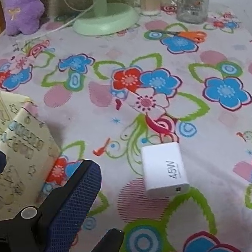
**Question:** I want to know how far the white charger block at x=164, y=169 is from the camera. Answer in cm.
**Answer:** 24.8 centimeters

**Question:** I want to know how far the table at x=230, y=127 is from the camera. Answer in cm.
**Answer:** 30.2 centimeters

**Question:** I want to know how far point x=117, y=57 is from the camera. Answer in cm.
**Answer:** 44.9 centimeters

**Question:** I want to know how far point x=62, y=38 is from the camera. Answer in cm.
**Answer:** 53.7 centimeters

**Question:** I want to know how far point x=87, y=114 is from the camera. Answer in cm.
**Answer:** 35.3 centimeters

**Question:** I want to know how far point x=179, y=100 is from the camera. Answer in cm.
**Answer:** 34.8 centimeters

